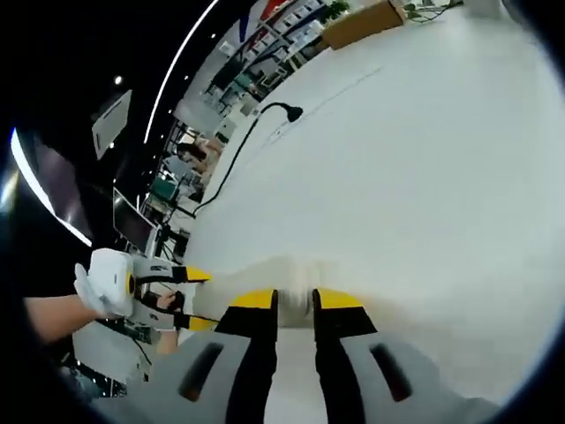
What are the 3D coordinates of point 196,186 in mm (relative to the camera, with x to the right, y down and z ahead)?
(-1557, -303, 2747)

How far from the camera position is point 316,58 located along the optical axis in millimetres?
583

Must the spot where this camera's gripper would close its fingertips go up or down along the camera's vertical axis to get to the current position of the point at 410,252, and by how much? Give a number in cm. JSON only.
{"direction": "up", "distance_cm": 2.4}

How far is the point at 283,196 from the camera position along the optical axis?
0.820 ft

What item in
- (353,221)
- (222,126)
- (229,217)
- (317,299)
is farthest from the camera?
(222,126)

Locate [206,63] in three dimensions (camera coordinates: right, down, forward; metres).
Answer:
(-2.773, -4.590, 4.229)

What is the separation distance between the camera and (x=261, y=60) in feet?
13.427

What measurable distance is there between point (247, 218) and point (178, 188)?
183.9cm

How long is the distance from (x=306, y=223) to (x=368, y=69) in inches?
12.02

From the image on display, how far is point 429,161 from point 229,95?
659.8cm

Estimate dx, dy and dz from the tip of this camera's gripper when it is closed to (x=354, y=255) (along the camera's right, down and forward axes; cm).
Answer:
(3.7, -1.6, 0.8)

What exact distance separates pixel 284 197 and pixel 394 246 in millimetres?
161

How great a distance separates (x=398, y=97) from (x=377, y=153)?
94mm

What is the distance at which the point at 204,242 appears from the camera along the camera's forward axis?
0.432 meters

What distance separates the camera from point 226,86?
320.8cm

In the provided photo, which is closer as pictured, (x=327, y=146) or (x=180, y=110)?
(x=327, y=146)

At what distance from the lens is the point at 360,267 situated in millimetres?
126

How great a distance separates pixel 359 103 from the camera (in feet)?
0.735

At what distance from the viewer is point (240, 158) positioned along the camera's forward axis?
0.528 meters

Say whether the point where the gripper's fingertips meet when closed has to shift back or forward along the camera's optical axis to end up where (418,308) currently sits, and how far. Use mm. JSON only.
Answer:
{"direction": "back", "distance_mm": 47}

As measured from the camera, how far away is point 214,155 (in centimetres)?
223.3

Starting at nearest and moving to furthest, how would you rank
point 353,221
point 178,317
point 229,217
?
point 353,221, point 178,317, point 229,217

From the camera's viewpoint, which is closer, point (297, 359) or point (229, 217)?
point (297, 359)

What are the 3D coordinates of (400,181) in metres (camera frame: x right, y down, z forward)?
(0.088, -0.019, 0.133)

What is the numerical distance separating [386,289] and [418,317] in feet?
0.104

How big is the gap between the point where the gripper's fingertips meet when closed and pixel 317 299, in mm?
30

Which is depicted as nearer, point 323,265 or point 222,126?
point 323,265
